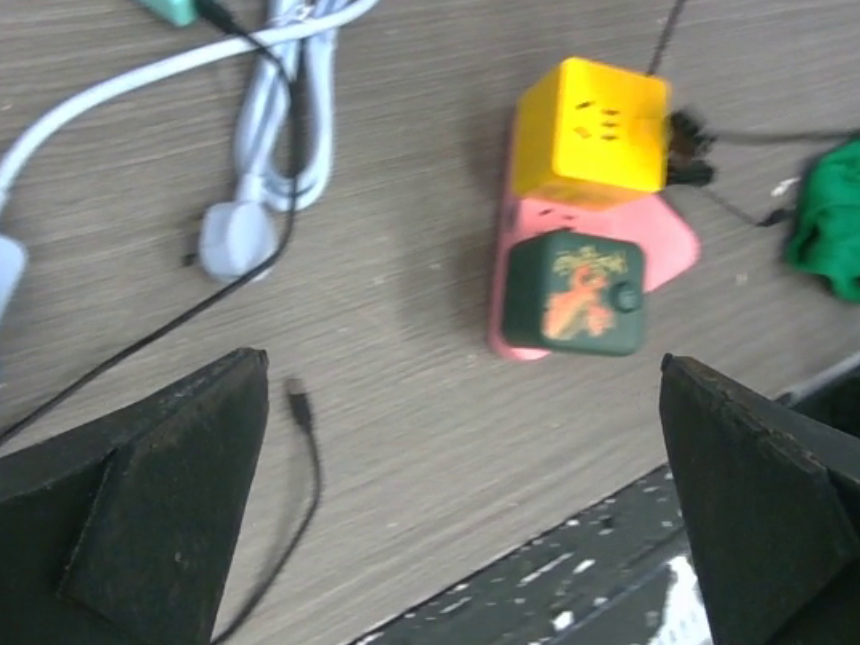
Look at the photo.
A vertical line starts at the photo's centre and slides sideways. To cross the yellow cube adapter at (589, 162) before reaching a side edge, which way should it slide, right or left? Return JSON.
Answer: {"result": "right"}
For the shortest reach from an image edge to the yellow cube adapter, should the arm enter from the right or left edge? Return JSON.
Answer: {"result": "right"}
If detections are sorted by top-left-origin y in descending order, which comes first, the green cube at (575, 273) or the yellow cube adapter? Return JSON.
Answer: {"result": "the green cube"}
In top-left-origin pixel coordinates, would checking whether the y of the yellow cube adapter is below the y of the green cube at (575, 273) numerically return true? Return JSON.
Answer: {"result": "yes"}
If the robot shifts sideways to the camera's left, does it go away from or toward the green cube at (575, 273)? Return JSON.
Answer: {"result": "away from"}
